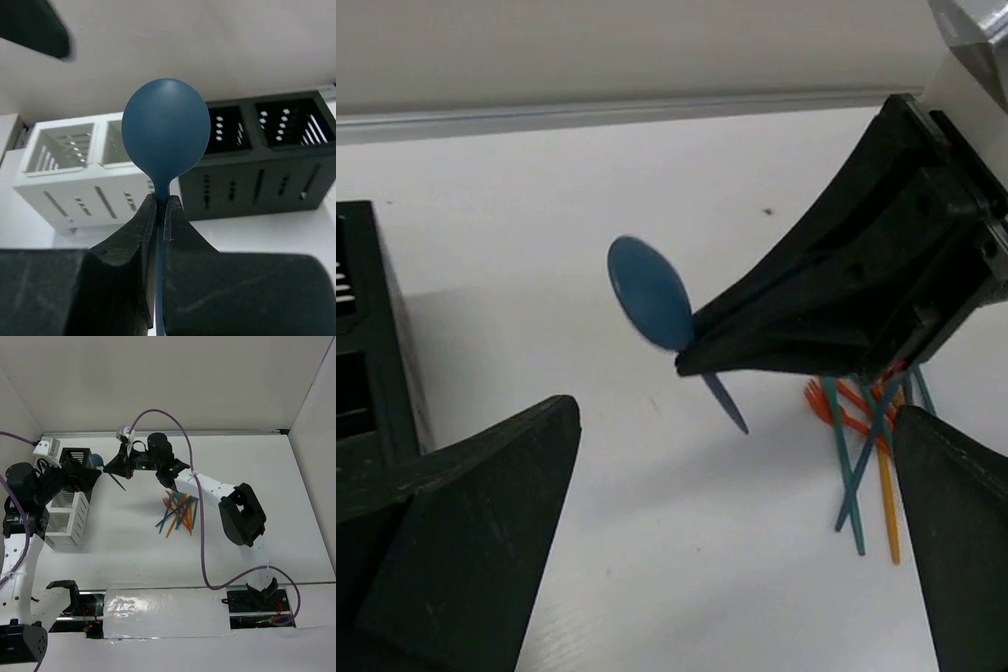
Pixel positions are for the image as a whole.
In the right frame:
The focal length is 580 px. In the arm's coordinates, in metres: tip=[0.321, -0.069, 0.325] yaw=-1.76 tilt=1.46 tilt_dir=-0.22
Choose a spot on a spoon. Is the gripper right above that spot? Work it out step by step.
Spoon: pixel (650, 292)
Where the gripper would land: (611, 604)
Error right in the picture: about -0.023 m (as if seen from straight overhead; perspective puts the point's pixel right of the landing spot)
Error up in the picture: about 0.055 m
Picture right, in the arm's axes = (cos(yaw), sin(yaw)) = (cos(-1.76), sin(-1.76)) = (-0.188, -0.982)
Picture up, in the arm's axes = (-sin(yaw), cos(yaw)) = (0.982, -0.188)
Move = error right * picture right + error up * picture up = -0.023 * (-0.188, -0.982) + 0.055 * (0.982, -0.188) = (0.058, 0.012) m
Goal = tip + move = (0.321, -0.069) + (0.058, 0.012) = (0.379, -0.057) m
Distance to move = sqrt(0.058^2 + 0.012^2) = 0.059 m
Lined up (within 0.02 m)? 0.059 >= 0.02, so no
